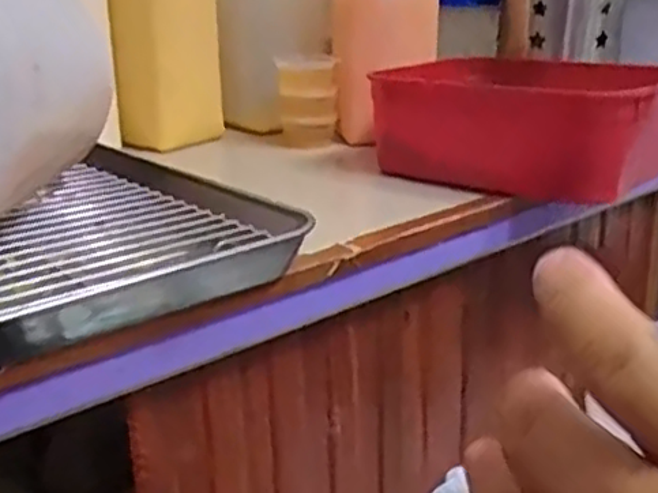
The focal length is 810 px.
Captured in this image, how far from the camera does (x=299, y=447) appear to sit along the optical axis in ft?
1.52

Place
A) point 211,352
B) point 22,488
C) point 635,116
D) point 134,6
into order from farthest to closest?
point 22,488 > point 134,6 > point 635,116 > point 211,352

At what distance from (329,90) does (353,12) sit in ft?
0.22

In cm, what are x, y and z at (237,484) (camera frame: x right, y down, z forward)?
(-4.9, 12.9, 43.7)

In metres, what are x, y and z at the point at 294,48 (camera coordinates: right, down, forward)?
(-0.030, -0.175, 0.712)

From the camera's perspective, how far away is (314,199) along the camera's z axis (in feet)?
2.00

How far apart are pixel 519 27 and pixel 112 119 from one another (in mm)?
336

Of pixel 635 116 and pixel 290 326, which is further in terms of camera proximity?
pixel 635 116

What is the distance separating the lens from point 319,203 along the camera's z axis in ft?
1.98

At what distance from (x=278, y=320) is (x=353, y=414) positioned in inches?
4.14

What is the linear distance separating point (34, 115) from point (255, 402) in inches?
7.28

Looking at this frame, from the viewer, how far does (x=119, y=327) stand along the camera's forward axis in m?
0.34

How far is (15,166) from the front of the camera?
1.164ft

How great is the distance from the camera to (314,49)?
2.336ft

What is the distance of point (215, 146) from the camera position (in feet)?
2.24

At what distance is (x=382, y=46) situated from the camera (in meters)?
0.64

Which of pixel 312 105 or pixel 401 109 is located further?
pixel 312 105

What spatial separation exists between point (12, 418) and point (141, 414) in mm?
68

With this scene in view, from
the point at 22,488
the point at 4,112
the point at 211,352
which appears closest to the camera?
the point at 4,112

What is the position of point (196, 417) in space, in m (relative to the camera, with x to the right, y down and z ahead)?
(-0.067, 0.086, 0.405)

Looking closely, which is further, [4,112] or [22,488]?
[22,488]

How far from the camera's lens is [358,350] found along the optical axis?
0.47 metres
